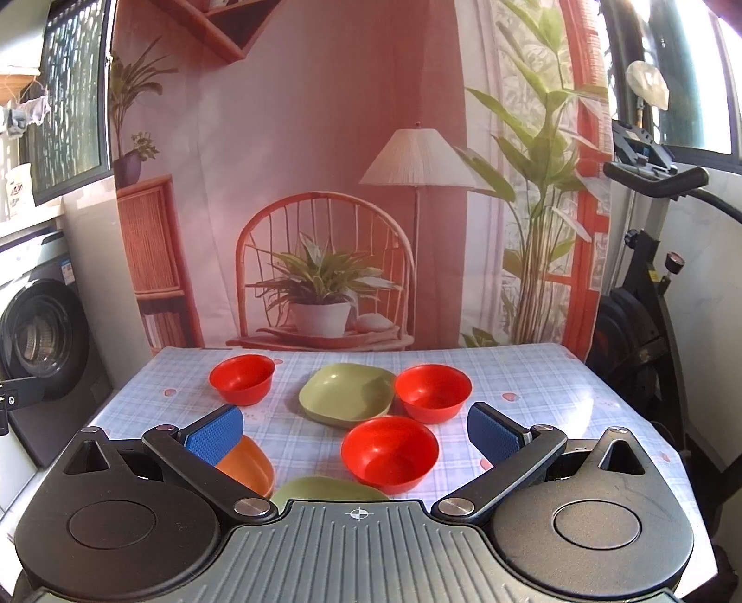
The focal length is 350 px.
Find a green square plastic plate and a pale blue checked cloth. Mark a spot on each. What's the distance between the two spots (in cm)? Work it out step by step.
Green square plastic plate: pixel (346, 394), depth ≈ 57.9 cm
Pale blue checked cloth: pixel (534, 385), depth ≈ 55.6 cm
Gap across the image ≈ 33.5 cm
Depth gap = 57.9 - 55.6 = 2.3 cm
Straight-line distance = √(gap across the image² + depth gap²) = √(33.5² + 2.3²) = 33.6 cm
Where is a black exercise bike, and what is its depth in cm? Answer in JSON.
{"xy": [649, 288], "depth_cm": 63.4}
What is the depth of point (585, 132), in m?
0.575
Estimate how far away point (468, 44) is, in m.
0.523
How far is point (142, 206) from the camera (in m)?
0.707
